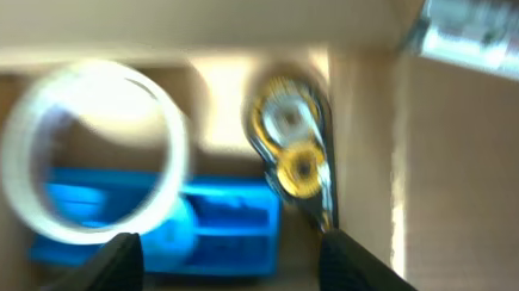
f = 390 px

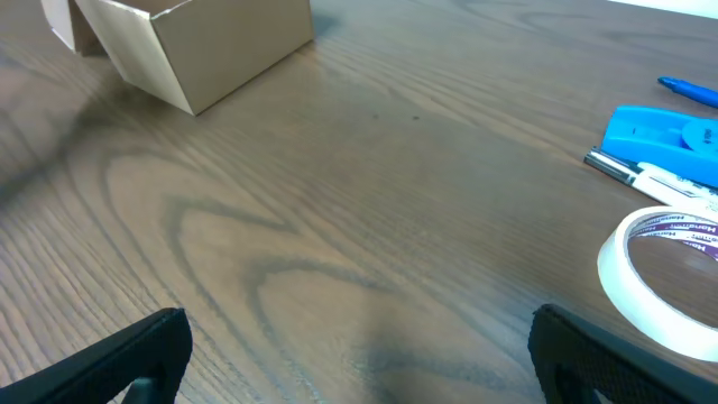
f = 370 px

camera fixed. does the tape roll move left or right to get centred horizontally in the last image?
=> left
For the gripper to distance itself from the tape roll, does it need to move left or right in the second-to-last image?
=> right
